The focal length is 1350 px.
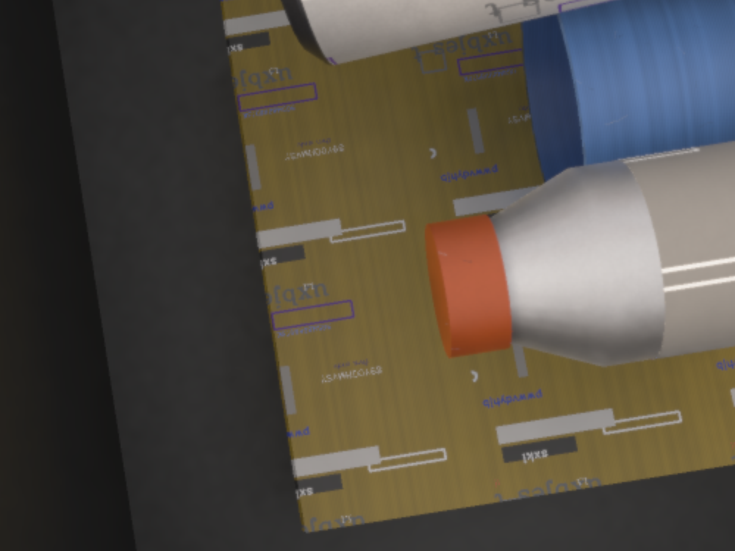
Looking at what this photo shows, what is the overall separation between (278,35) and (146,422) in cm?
13.9

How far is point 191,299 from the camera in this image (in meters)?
0.444

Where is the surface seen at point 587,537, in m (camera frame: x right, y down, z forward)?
(0.071, 0.085, 0.447)

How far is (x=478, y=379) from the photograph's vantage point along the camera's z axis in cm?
36.8

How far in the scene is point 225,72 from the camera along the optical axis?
0.446 m

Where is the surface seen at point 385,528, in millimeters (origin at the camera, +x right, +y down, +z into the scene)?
(6, 82, 444)

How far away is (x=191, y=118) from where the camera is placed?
0.445 metres

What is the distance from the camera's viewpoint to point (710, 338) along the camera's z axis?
0.290 meters

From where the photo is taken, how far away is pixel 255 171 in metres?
0.378

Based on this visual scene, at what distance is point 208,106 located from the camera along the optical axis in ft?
1.460

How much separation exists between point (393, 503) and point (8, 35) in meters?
0.163

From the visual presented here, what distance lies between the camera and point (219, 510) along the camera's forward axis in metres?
0.442

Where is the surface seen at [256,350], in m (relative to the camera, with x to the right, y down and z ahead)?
(-0.037, 0.025, 0.444)

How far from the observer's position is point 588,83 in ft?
1.010
